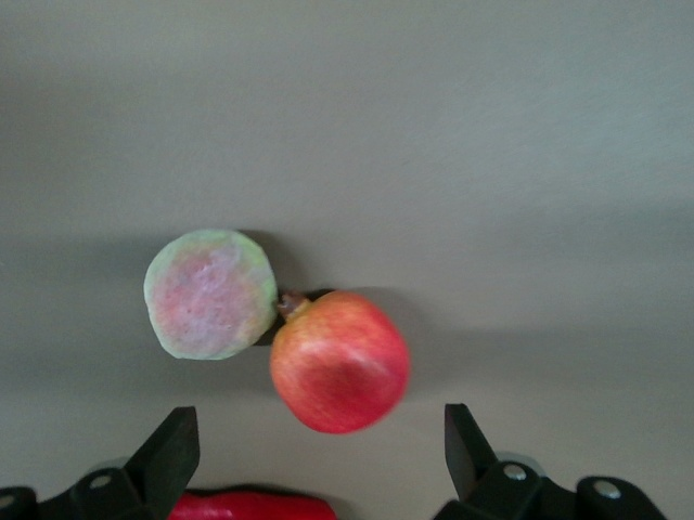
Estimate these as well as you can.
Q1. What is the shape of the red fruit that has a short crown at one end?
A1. Roughly round

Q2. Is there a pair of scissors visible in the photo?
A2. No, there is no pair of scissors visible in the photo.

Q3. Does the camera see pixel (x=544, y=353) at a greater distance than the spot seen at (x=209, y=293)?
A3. Yes.

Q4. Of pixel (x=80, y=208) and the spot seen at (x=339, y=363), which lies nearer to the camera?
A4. spot seen at (x=339, y=363)

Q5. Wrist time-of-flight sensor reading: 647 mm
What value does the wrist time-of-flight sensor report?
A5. 647 mm

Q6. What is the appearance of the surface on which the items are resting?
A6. A plain grey surface

